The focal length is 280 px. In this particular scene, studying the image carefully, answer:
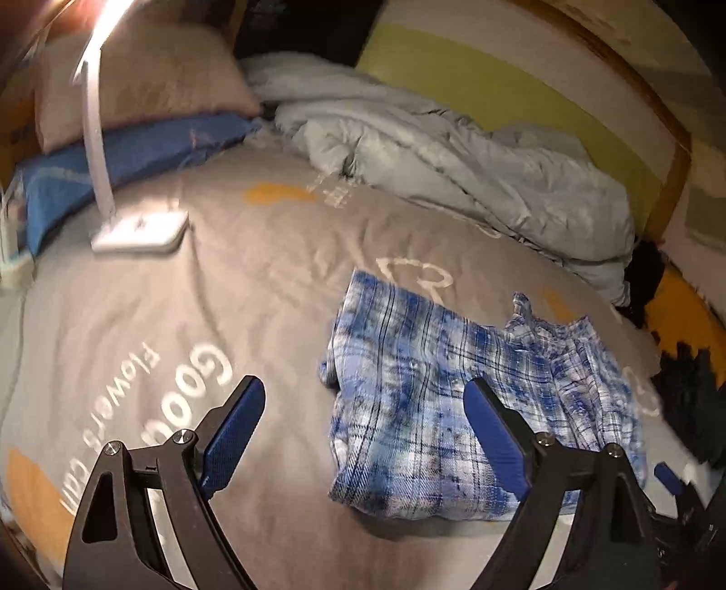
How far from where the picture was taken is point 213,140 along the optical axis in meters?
0.536

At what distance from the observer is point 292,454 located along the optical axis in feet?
0.541

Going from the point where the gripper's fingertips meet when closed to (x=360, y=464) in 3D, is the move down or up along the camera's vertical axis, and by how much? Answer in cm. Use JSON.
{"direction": "down", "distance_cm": 5.4}

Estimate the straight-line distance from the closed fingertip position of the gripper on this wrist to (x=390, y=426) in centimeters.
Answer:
5.4

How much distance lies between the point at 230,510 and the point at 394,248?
0.406m

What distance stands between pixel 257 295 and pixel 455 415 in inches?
8.36

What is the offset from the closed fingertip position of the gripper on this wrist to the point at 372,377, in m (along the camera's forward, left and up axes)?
(0.050, -0.008, -0.015)

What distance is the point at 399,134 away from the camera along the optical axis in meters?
0.543

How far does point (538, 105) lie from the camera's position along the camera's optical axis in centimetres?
66.6

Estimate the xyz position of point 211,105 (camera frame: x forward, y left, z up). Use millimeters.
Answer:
(495, 380, 498)

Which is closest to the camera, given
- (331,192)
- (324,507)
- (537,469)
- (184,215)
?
(537,469)

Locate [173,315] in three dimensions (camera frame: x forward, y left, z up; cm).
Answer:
(21.4, 17.2, -1.2)

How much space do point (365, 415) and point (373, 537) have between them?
0.089 meters

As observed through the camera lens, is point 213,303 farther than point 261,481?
Yes

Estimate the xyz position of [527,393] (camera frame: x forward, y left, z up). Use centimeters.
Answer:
(23.9, -17.0, -9.2)

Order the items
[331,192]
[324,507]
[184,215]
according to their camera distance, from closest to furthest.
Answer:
[324,507] → [184,215] → [331,192]

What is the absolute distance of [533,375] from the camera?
25.9 centimetres

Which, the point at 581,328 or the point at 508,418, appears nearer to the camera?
the point at 508,418

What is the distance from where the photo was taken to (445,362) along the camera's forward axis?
0.780 feet

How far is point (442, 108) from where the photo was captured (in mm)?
628

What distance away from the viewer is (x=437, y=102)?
62.5 cm

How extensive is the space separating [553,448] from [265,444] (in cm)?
17.1

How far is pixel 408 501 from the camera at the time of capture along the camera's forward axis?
0.424 ft

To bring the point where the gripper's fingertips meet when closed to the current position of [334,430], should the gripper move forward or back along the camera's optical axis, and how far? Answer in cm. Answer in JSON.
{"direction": "forward", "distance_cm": 4.3}

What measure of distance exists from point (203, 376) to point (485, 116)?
3.529 ft

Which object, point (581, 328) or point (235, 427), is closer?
point (235, 427)

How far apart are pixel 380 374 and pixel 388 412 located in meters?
0.029
